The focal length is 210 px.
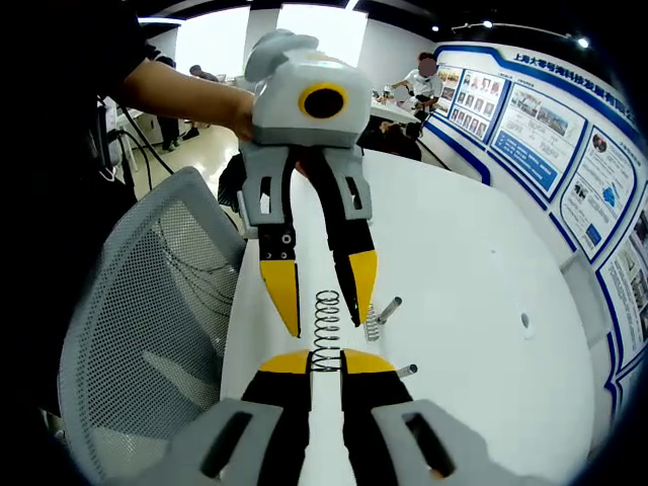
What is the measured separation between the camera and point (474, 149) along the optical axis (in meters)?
2.246

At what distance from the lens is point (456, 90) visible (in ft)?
7.559

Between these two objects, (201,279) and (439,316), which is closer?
(201,279)

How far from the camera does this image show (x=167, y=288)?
0.694 feet

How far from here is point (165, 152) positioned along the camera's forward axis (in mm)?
2255

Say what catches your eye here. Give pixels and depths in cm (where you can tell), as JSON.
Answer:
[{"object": "spring", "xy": [326, 329]}, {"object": "small coil", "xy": [374, 323], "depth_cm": 28.2}]

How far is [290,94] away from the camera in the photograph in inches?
3.67

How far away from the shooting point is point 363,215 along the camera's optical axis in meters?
0.141

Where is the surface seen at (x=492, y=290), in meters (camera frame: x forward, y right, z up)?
(0.364, 0.364, -0.087)

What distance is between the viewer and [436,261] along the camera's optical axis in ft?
1.277

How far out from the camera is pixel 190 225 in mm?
255

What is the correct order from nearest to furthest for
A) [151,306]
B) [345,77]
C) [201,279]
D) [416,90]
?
1. [345,77]
2. [151,306]
3. [201,279]
4. [416,90]

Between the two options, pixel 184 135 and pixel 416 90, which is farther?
pixel 184 135

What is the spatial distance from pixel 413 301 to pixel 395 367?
116 mm

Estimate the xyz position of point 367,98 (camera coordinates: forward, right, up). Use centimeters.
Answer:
(10.4, 2.4, 9.2)

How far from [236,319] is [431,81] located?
272.1 centimetres

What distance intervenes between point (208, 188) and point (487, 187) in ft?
3.695

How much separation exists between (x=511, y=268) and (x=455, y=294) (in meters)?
0.286
